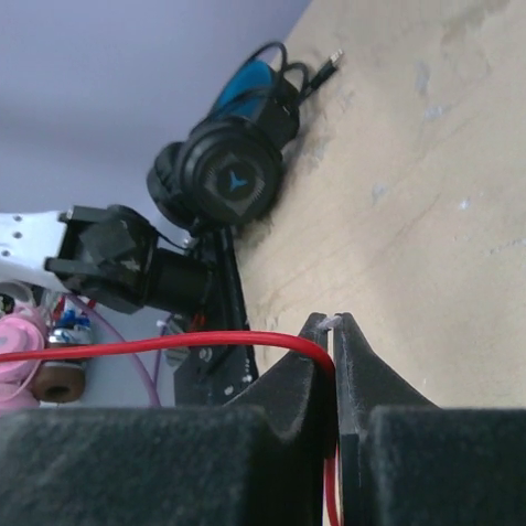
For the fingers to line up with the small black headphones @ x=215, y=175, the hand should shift 10.8 centimeters left.
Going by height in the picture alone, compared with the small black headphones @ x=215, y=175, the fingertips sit lower.
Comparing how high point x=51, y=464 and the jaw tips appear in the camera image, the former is lower.
